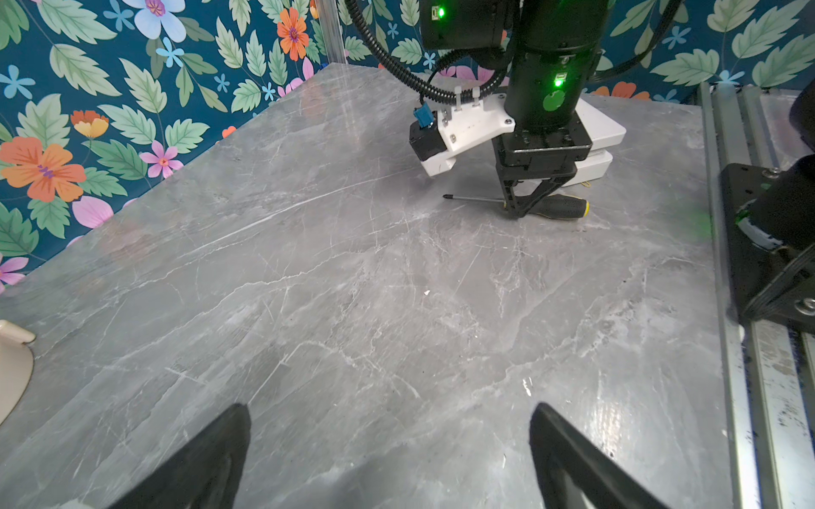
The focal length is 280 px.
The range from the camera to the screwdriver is three hundred eighteen millimetres.
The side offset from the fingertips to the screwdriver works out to one hundred eighty-seven millimetres right.
